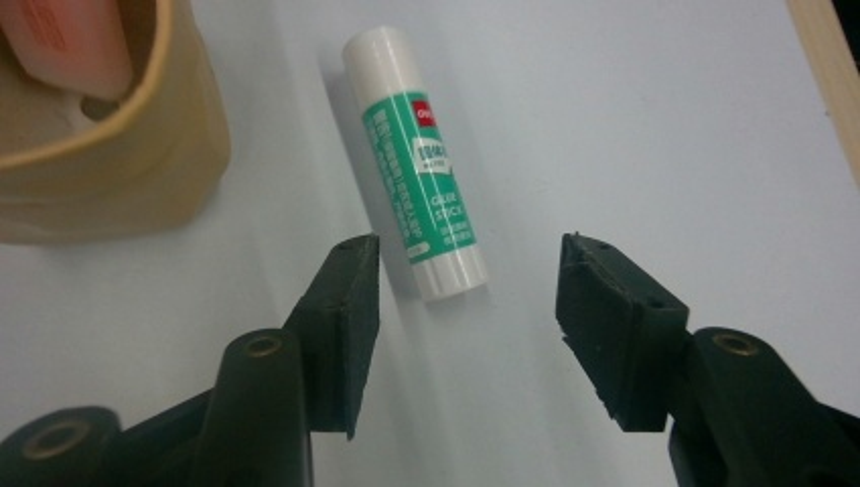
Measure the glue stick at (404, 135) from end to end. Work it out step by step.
Physical size ≈ 9.5 cm
Opposite edges: (369, 30), (457, 292)
Apparent size = sqrt((457 - 369)^2 + (292 - 30)^2) = 276 px
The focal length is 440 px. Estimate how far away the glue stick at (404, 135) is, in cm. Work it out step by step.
Depth = focal length * physical size / apparent size = 440 * 9.5 / 276 = 15.1 cm
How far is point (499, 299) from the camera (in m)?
0.175
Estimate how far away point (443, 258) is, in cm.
14.6
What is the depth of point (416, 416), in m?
0.157
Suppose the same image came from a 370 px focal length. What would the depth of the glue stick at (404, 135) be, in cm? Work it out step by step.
Depth = focal length * physical size / apparent size = 370 * 9.5 / 276 = 12.7 cm
